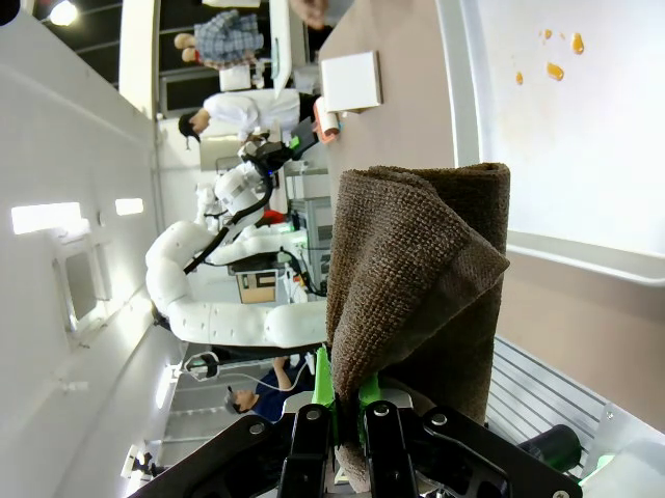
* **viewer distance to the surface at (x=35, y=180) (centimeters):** 203.6
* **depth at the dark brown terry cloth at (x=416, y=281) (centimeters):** 10.4
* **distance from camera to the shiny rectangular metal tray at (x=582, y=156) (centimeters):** 26.4
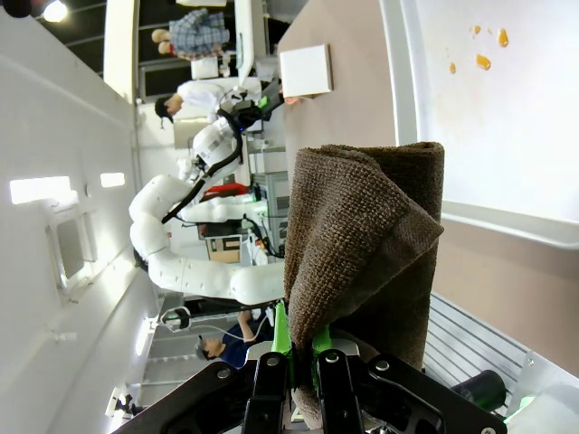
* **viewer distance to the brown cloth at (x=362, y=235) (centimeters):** 10.3
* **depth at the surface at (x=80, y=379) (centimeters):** 226.1
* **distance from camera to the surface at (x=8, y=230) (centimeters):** 166.8
